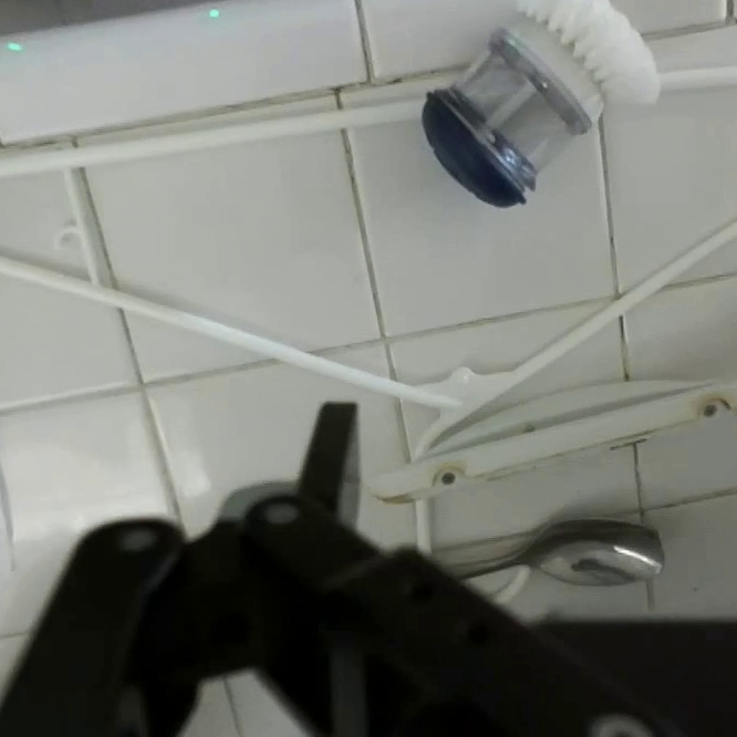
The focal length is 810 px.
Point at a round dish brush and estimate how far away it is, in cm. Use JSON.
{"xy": [568, 60], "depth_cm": 29.6}
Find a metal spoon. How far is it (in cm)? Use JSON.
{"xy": [587, 550], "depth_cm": 38.9}
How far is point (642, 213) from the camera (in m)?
0.371
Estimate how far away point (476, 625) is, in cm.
8.6
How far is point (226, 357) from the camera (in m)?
0.370
